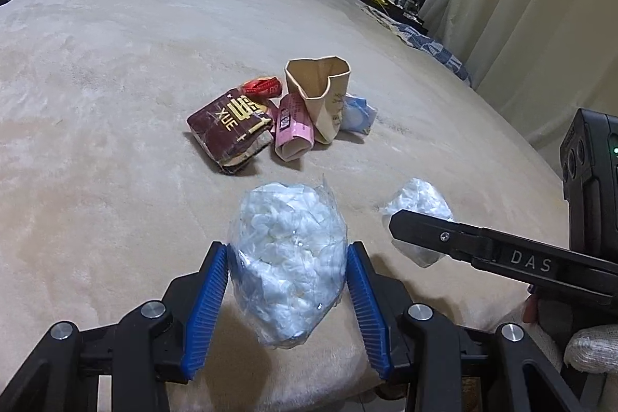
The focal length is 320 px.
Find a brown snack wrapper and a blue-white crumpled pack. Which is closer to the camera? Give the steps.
Brown snack wrapper: pixel (231, 128), depth: about 25.4 cm
Blue-white crumpled pack: pixel (358, 115), depth: about 34.8 cm
Depths: 25.4 < 34.8
Answer: brown snack wrapper
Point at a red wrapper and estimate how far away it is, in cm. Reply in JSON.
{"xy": [261, 85], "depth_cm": 29.7}
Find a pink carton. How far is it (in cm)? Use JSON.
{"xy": [293, 131], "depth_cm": 28.0}
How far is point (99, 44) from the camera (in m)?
0.30
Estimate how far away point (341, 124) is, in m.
0.36
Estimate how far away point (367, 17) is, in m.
1.32
